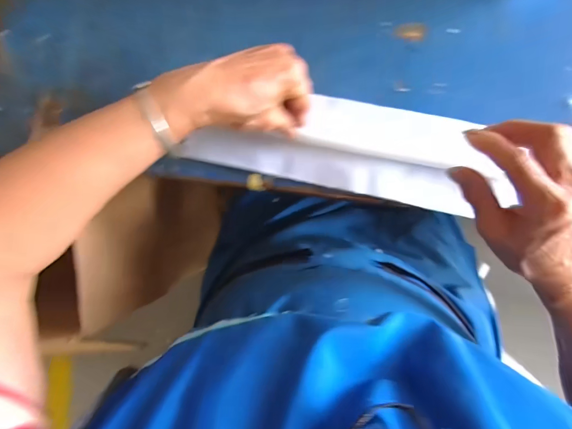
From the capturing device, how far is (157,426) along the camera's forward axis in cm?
14.8

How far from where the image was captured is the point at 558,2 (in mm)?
296

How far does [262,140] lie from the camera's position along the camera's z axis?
32.2 centimetres

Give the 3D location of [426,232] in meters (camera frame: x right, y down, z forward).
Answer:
(0.207, 0.026, 0.450)

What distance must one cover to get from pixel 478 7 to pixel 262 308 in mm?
365

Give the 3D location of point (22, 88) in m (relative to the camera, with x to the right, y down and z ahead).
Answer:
(-0.296, -0.141, 0.344)

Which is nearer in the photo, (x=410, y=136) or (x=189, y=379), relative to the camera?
(x=189, y=379)

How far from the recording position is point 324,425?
0.142 metres

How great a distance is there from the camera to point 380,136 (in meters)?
0.302

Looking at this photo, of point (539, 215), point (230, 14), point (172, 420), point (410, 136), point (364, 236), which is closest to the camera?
point (172, 420)

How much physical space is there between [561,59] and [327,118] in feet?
0.775

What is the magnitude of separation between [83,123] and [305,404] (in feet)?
0.728

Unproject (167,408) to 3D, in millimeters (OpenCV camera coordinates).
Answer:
(-60, 98, 155)

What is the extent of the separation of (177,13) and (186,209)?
18.34 inches

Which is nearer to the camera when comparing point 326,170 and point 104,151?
point 104,151

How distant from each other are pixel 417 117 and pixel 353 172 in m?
0.079

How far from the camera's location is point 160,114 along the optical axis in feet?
0.693

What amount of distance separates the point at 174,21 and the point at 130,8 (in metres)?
0.048

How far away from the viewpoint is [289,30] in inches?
13.06

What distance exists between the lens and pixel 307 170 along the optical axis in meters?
0.319

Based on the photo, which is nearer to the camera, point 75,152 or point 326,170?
point 75,152

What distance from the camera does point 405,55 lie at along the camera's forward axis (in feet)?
1.054

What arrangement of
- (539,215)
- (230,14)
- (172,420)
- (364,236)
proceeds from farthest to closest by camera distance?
(364,236) > (230,14) > (539,215) > (172,420)
